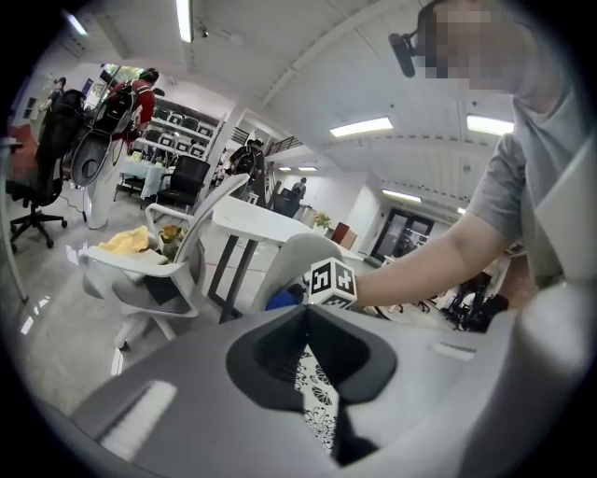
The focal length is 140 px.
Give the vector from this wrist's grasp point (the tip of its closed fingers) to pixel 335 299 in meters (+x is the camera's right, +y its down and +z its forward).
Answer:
(0.048, 0.048, 0.109)

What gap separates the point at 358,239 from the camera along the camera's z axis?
4.693 m

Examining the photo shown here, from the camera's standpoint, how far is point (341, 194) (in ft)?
14.063

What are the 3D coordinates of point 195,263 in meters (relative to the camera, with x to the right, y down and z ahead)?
(-0.493, 0.119, 0.562)

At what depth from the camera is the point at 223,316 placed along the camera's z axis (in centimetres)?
54.2

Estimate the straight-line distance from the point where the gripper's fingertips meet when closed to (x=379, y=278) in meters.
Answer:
0.221

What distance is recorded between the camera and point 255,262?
5.930ft

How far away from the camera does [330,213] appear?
451.7 centimetres

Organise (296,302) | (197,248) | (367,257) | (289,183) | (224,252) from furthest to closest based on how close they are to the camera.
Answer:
1. (289,183)
2. (367,257)
3. (224,252)
4. (197,248)
5. (296,302)

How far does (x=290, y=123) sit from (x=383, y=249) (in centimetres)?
521.8

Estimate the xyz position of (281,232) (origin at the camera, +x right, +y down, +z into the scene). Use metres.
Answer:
(-0.071, -0.019, 0.494)

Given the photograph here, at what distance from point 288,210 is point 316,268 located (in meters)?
2.321

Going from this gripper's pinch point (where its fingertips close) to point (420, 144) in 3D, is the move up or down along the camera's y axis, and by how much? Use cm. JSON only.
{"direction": "up", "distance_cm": 161.6}

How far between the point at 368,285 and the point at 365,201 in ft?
14.598

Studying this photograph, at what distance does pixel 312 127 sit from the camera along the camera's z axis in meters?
2.936

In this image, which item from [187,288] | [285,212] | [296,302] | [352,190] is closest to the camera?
[296,302]

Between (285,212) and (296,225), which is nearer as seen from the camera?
(296,225)

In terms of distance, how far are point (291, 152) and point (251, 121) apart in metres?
4.343

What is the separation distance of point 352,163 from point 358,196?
3.559 feet

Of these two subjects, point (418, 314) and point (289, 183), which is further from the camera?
point (289, 183)

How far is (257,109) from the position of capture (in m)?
2.472

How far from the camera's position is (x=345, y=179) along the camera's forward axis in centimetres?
423.6

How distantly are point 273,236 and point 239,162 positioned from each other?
2.324 meters

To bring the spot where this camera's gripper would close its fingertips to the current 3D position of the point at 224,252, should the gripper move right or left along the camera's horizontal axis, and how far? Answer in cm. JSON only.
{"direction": "left", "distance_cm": 49.5}

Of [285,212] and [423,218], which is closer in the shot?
[285,212]

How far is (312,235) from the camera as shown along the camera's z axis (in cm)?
42.9

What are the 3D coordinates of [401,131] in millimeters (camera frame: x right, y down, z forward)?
(1721, -1843, 1767)
